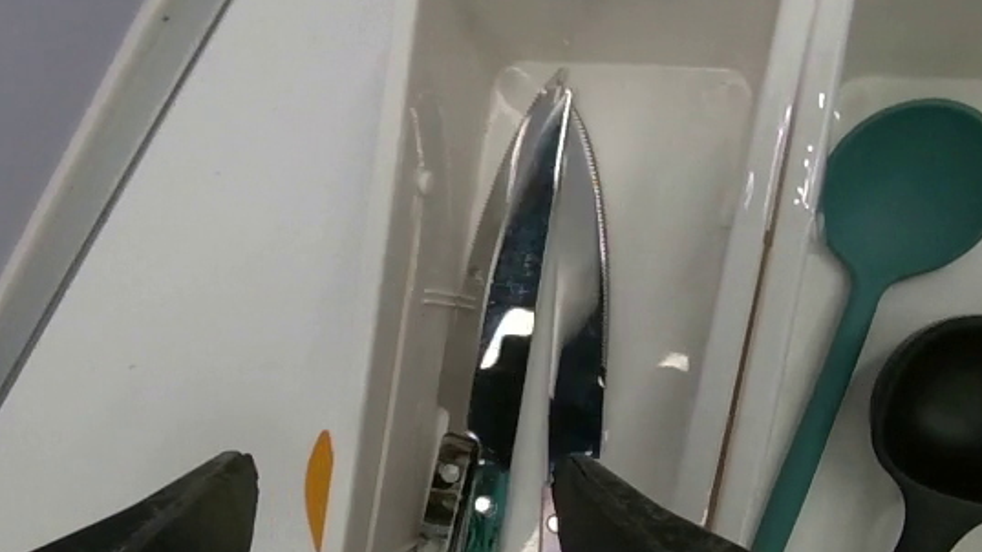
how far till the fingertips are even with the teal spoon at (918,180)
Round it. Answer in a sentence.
Along the gripper's pointing direction, the teal spoon at (918,180) lies ahead of the fingertips by 7 cm.
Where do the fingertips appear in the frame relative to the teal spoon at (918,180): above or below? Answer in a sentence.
The fingertips appear below the teal spoon at (918,180) in the frame.
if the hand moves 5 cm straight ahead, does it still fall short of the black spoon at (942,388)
No.
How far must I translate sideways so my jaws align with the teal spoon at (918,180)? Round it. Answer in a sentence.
Measured left/right from the fingertips, the teal spoon at (918,180) sits 13 cm right.
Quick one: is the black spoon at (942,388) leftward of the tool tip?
No.
